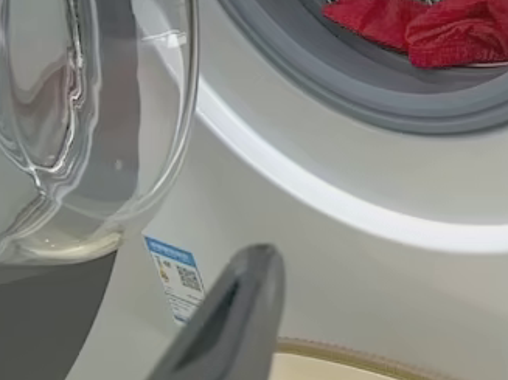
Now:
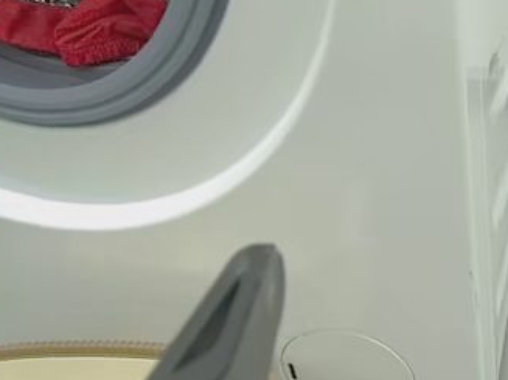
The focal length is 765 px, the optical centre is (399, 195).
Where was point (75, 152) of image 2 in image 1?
[409, 158]
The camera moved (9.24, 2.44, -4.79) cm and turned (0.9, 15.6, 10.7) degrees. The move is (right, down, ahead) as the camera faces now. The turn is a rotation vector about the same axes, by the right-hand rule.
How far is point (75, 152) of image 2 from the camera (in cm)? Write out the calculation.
Match in image 1: (409, 158)
Lens distortion: small
Corrected for the turn = (409, 158) rotated by (-0.9, -15.6, -10.7) degrees = (191, 188)
Parallax in x = 191 - 75 = 116 px
Pixels from centre = 191 - 399 = -208 px
Depth = (focal length × move right - pixels from centre × move ahead) / parallax = (765 × 9.24 - (-208) × (-4.79)) / 116 = (7068.6 - 996.32) / 116 = 6072.28 / 116 = 52.3 cm
